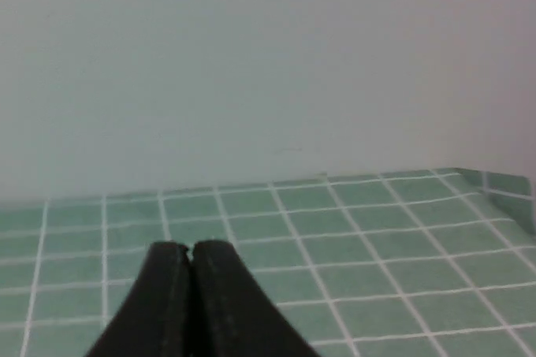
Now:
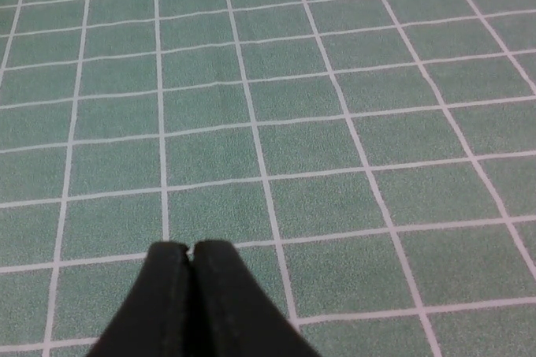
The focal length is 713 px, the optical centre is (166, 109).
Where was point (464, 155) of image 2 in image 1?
out of view
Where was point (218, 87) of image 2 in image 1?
hidden
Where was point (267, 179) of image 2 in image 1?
out of view
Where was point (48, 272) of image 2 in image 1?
out of view
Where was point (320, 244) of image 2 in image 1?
out of view
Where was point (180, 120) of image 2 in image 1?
out of view
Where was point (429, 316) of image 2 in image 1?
out of view
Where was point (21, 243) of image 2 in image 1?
out of view
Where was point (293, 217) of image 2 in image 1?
out of view
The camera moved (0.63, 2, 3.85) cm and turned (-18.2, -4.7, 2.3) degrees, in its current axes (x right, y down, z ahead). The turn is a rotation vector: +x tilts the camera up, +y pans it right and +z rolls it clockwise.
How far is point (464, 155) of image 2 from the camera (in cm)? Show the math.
Match in image 1: out of view, so can't triangulate
Depth by eye ≈ 33.9 cm
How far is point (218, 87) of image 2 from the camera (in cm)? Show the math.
Match in image 1: hidden, so can't triangulate
Depth by eye ≈ 40.1 cm
